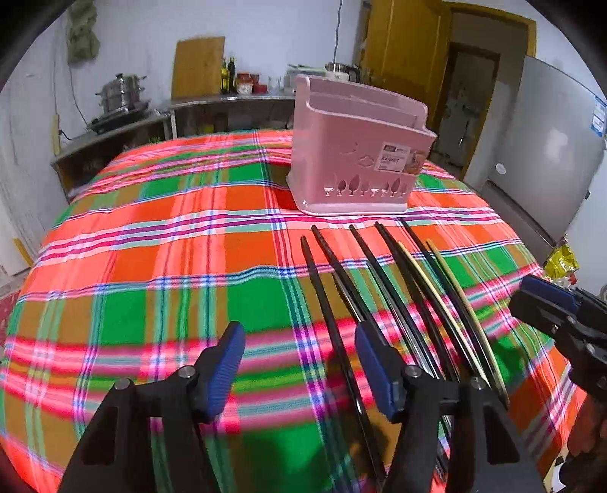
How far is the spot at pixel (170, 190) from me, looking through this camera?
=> around 9.8 in
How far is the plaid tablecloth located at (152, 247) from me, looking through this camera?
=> around 7.3 in
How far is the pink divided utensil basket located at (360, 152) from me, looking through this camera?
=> around 8.0 in
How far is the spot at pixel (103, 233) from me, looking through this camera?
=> around 7.5 in
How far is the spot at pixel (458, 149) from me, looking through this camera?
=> around 116.2 in
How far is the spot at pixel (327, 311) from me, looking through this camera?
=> around 6.5 in
